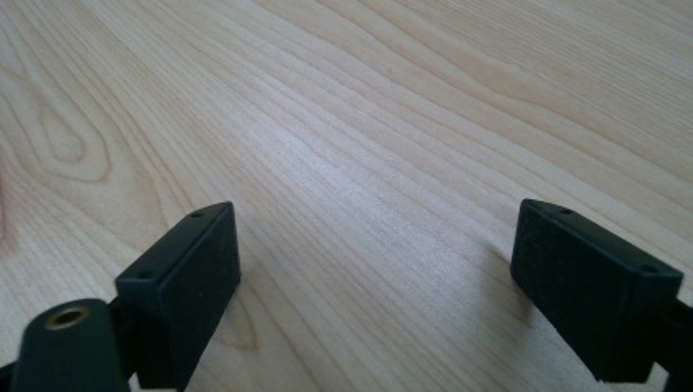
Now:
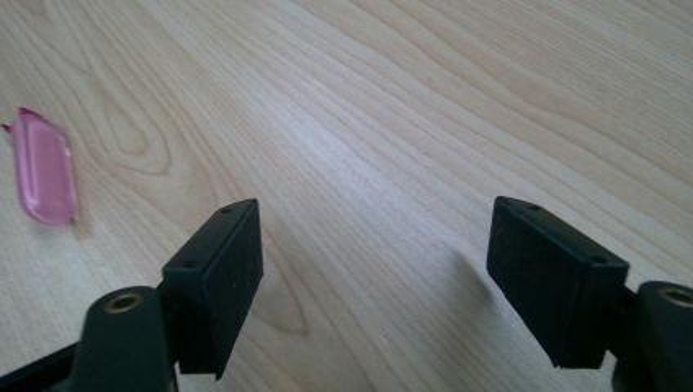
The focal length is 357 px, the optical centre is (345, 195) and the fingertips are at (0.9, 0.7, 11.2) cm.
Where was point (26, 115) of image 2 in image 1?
out of view
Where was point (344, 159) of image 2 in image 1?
[299, 157]
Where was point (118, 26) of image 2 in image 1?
[58, 28]
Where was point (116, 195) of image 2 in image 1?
[48, 206]
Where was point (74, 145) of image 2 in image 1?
[2, 155]
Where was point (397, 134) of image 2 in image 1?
[356, 128]
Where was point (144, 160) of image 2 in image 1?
[81, 168]
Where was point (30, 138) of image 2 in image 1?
out of view
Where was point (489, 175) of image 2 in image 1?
[455, 167]
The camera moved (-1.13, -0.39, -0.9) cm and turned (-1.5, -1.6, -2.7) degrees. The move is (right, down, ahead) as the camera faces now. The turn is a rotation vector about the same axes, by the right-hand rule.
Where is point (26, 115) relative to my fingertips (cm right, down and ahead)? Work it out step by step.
Same point in image 1: out of view, so can't triangulate
Depth by eye ~ 12.5 cm
Right of the camera ~ -11.3 cm
Down from the camera ~ -2.9 cm
From the fingertips = (right, down, depth) - fingertips = (-11.3, -2.9, 12.5) - (0.9, 0.7, 11.2) = (-12.2, -3.6, 1.3) cm
Would closing now pinch that exact spot? no
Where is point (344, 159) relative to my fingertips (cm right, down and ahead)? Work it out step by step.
Same point in image 1: (299, 157)
Lens distortion: small
With the camera's turn undone = (299, 157) rotated by (1.5, 1.6, 2.7) degrees = (311, 146)
Disparity in x = 311 - 344 = -33 px
Pixels from centre = 311 - 345 = -34 px
Depth = (focal length * move right - pixels from centre * move ahead) / disparity = (357 * (-1.13) - (-34) * (-0.9)) / (-33) = (-403.41 - 30.6) / (-33) = -434.01 / (-33) = 13.2 cm
Right of the camera = (x - centre x) * depth / focal length = (344 - 345) * 13.2 / 357 = 0.0 cm
Down from the camera = (y - centre y) * depth / focal length = (159 - 195) * 13.2 / 357 = -1.3 cm
From the fingertips = (right, down, depth) - fingertips = (0.0, -1.3, 13.2) - (0.9, 0.7, 11.2) = (-0.9, -2.0, 2.0) cm
Would closing now pinch that exact spot? no
